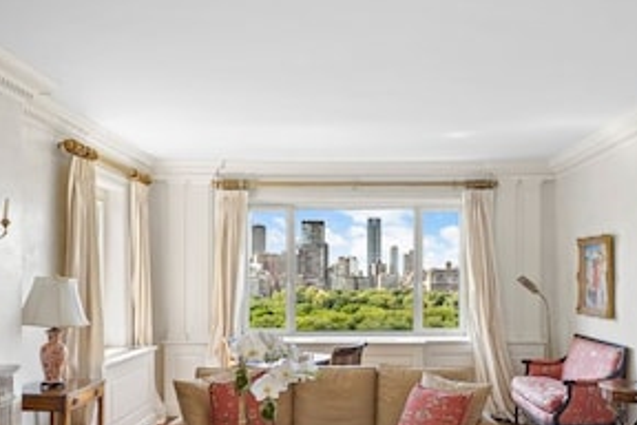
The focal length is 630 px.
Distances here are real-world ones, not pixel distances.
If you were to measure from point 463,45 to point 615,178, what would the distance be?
8.47ft

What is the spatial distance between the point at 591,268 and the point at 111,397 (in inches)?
172

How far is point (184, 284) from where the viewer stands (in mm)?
6645

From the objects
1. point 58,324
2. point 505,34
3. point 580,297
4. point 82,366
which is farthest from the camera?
point 580,297

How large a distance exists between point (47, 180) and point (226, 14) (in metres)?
2.40

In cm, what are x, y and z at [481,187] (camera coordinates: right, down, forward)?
(171, -24, 658)

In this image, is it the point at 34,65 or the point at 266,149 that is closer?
the point at 34,65

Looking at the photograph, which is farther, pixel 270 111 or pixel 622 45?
pixel 270 111

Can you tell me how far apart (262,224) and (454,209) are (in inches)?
83.0

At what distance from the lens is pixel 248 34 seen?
3.37 metres

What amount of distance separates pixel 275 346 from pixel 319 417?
176 cm

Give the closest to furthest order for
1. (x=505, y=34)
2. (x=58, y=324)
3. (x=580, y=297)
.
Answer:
(x=505, y=34) → (x=58, y=324) → (x=580, y=297)

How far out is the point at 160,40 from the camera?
348 centimetres

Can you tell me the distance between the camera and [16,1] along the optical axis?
10.0 ft

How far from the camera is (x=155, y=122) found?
5.20 meters

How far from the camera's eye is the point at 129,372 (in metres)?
5.55

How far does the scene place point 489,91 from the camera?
4.30 metres

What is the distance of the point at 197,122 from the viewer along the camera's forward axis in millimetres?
5165

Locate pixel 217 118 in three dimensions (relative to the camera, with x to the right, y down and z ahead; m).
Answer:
(-0.76, -0.69, 5.02)

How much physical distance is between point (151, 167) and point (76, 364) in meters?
2.50

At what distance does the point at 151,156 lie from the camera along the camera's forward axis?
255 inches

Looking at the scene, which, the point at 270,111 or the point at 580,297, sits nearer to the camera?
the point at 270,111

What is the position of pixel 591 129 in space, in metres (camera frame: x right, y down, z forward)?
(2.30, -0.68, 5.31)
